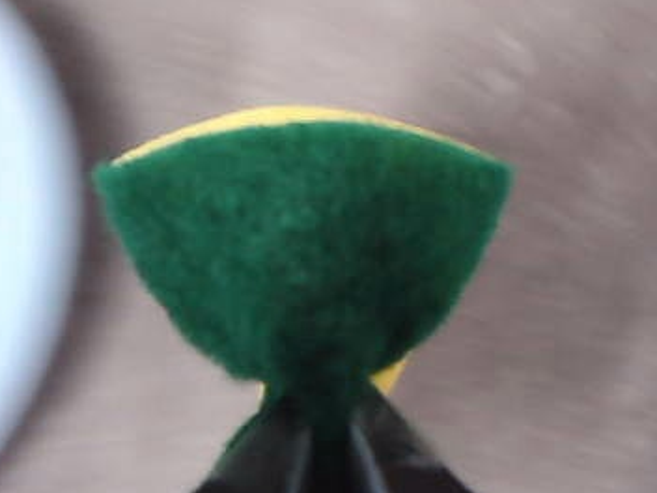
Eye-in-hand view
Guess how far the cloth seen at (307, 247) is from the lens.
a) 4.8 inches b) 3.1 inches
a)
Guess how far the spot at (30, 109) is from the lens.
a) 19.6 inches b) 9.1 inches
b)
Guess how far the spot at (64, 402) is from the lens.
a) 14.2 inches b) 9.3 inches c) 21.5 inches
b)
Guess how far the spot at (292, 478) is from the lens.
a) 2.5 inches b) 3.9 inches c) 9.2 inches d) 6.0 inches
b)
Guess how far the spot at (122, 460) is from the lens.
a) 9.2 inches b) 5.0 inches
a)
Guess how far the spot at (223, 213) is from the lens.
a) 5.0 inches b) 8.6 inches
a)
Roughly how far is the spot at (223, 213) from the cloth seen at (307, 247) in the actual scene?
0.6 inches
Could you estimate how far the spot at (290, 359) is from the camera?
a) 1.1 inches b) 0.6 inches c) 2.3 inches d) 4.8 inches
d)
